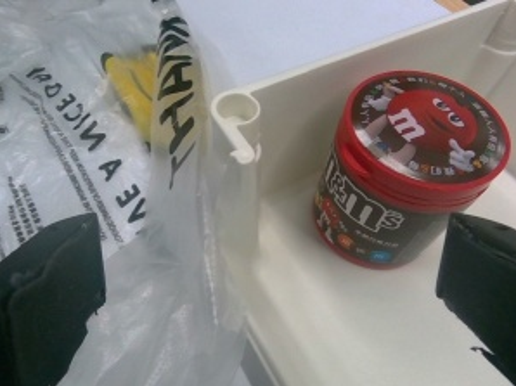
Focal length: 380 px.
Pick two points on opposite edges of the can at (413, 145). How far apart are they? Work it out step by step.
Actual size: about 9.3 cm
Edge pixels: (322, 237), (470, 89)
Apparent size = sqrt((470 - 322)^2 + (237 - 89)^2) = 209 px
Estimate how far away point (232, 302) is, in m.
0.135
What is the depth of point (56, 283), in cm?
7.0
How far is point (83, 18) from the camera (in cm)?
27.9
